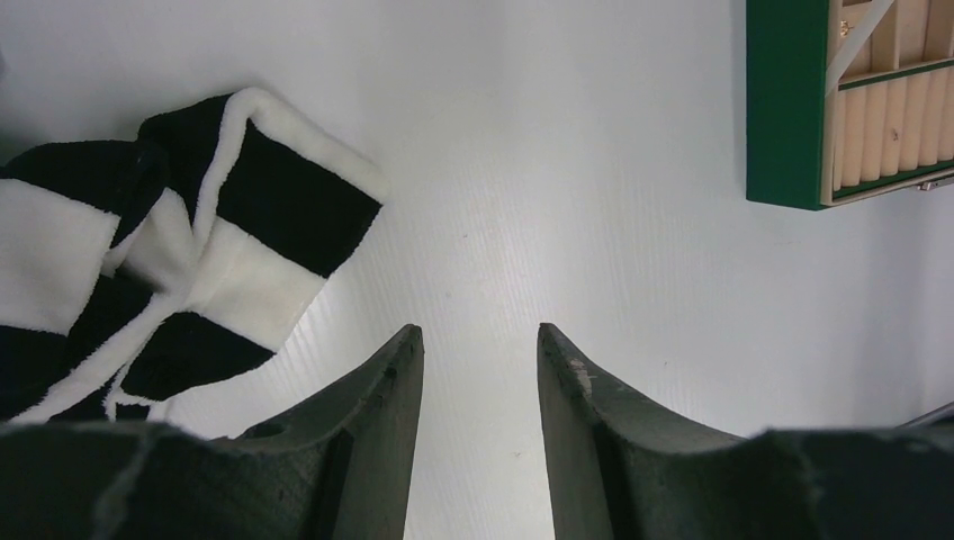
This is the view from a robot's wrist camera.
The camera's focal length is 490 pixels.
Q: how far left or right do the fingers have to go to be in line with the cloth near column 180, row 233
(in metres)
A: Left by 0.145 m
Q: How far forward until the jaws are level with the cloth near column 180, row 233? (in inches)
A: 3.3 in
